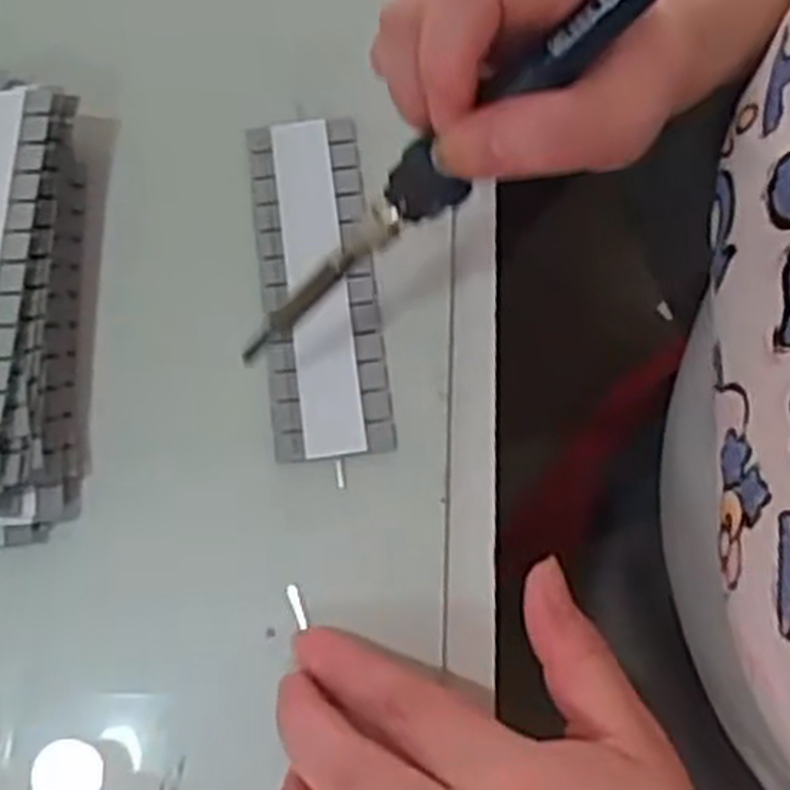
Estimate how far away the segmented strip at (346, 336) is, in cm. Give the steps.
Edges: (290, 123), (332, 463)
Actual span: about 12.1 cm
Span in pixels = sqrt((332 - 290)^2 + (463 - 123)^2) = 343 px
Focal length: about 1050 px
Depth = focal length * actual span / span in pixels = 1050 * 12.1 / 343 = 37.0 cm
